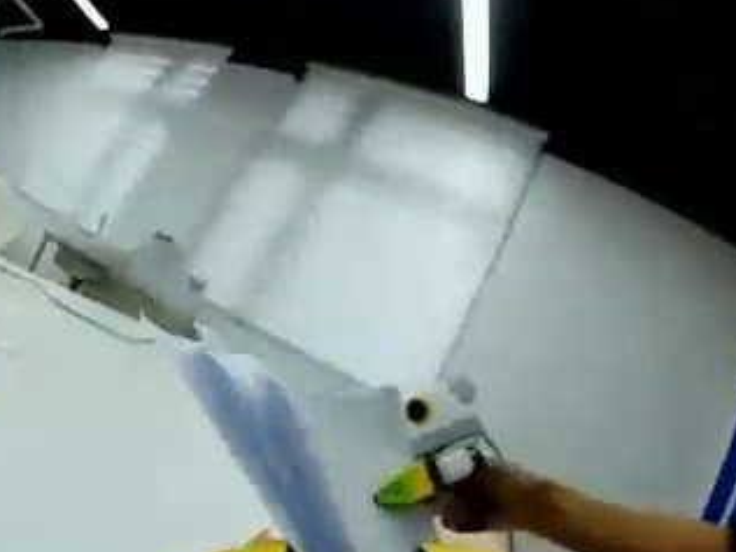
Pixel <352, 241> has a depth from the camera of 276.6 cm.
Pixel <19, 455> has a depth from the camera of 22.4 cm.
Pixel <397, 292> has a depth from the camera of 262.6 cm.
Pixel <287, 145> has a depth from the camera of 306.2 cm.
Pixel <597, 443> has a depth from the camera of 212.1 cm.
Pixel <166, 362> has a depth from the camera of 93.7 cm.
